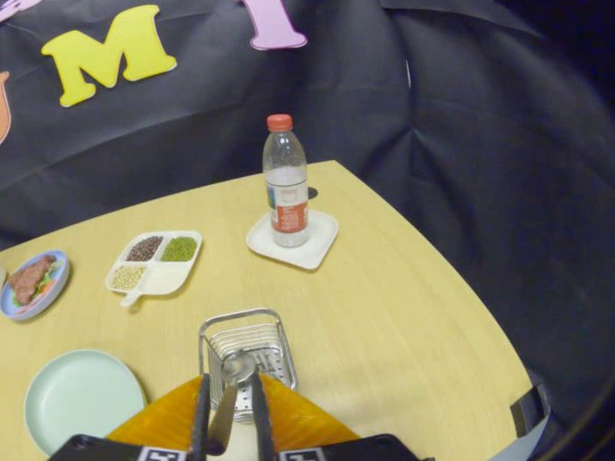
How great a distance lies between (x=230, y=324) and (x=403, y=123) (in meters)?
0.87

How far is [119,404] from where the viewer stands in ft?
0.64

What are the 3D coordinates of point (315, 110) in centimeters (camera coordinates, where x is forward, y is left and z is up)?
(79.1, -4.6, 42.8)

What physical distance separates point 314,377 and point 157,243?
37.4 centimetres

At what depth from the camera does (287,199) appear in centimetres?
37.7

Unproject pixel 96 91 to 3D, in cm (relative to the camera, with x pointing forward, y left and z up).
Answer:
(50.4, 53.4, 47.9)

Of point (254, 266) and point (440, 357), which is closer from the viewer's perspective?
point (440, 357)

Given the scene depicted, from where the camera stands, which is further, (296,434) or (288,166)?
(288,166)

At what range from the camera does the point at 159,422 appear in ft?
0.22

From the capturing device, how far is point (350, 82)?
74.5 cm

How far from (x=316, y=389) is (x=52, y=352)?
1.275 ft

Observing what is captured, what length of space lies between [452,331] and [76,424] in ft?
1.61

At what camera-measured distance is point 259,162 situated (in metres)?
0.83

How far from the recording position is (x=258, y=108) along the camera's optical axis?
737 millimetres

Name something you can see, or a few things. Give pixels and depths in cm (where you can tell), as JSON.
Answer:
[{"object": "counter", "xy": [396, 329], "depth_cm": 31.1}, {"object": "wire cutlery holder", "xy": [247, 346]}, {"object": "pale green plate", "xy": [83, 398], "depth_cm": 18.8}, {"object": "spoon", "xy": [233, 385]}]

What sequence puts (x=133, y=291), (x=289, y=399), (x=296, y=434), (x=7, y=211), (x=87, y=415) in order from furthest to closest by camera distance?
1. (x=7, y=211)
2. (x=133, y=291)
3. (x=87, y=415)
4. (x=289, y=399)
5. (x=296, y=434)

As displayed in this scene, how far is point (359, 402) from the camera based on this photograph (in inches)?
9.06

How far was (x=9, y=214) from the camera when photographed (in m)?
0.49
